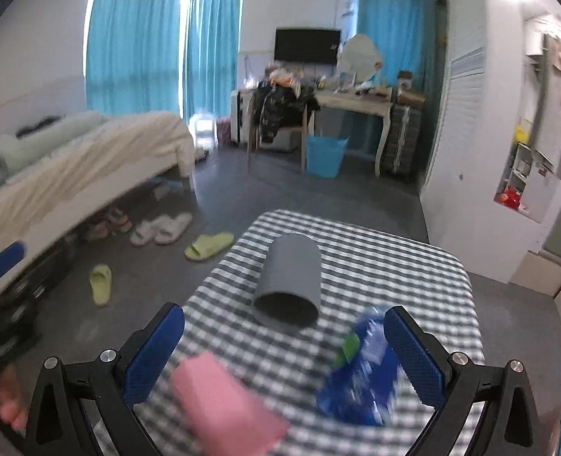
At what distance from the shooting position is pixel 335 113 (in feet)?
7.582

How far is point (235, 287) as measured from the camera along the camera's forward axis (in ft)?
1.004

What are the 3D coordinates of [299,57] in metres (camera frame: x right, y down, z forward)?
(0.192, -1.869, 2.135)

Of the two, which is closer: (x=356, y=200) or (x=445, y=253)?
(x=445, y=253)

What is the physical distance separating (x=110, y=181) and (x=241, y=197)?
34.26 inches

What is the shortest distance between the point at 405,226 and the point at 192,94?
334.9 cm

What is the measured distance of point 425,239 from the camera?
131.4 centimetres

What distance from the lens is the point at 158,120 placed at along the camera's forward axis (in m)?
1.208

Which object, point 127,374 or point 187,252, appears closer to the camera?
point 127,374

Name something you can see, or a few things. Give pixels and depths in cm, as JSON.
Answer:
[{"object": "blue snack bag", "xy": [359, 376], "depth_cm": 15.1}, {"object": "grey cup", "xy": [291, 282], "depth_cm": 22.6}, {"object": "checked table", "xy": [422, 271], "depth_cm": 33.3}, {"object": "pink faceted cup", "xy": [225, 405], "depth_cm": 13.8}]

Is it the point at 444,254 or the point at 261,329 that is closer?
the point at 261,329

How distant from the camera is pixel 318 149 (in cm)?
182.9

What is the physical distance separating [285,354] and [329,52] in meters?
2.702

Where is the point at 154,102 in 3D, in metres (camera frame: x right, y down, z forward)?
(-1.696, -1.701, 2.598)

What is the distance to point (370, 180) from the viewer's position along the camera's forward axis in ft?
6.630

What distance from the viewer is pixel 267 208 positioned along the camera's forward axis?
1.508 m

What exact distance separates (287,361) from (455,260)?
1.154 feet

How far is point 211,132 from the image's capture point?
2571mm
